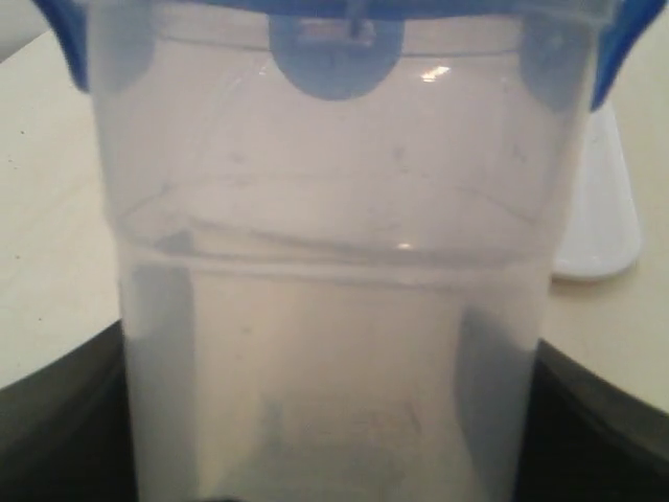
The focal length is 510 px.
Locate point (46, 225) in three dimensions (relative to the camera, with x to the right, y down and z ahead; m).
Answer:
(-0.158, -0.001, 0.287)

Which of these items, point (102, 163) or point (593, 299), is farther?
point (102, 163)

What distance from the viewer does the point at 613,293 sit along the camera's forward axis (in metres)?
0.225

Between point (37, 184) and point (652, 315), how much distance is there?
0.334 meters

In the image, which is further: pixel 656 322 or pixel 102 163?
pixel 102 163

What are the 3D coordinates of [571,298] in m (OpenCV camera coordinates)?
(0.104, 0.031, 0.225)

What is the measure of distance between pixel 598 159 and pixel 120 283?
0.856ft

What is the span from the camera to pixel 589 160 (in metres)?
0.288

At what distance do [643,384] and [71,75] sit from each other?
427 mm

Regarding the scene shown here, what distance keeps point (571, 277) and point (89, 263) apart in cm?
23.2

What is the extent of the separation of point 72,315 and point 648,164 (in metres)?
0.304

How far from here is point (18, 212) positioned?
0.297m

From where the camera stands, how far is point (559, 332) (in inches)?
8.41

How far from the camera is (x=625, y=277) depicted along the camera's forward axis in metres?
0.231

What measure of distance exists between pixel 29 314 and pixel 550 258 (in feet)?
0.801

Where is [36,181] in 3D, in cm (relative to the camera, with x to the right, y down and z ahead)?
(-18.1, -2.8, 31.8)

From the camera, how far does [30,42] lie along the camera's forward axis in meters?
0.471

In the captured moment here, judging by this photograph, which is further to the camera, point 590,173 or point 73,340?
point 590,173

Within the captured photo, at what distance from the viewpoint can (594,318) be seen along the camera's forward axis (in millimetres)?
217

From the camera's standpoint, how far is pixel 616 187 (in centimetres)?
27.0

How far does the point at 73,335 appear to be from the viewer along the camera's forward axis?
23.1 centimetres
